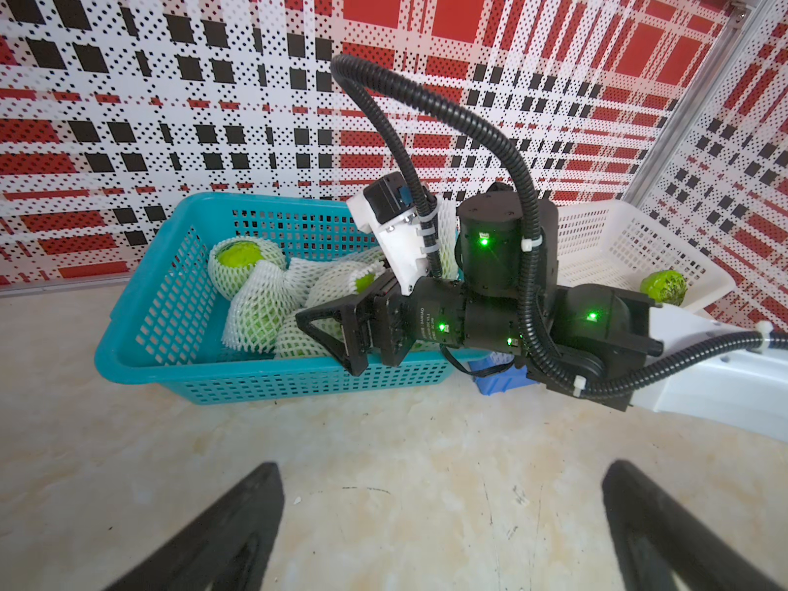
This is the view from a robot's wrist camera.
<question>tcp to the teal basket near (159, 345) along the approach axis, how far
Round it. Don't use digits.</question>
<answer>eight inches</answer>
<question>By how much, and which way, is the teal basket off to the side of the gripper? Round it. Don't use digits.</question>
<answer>left: eleven inches</answer>
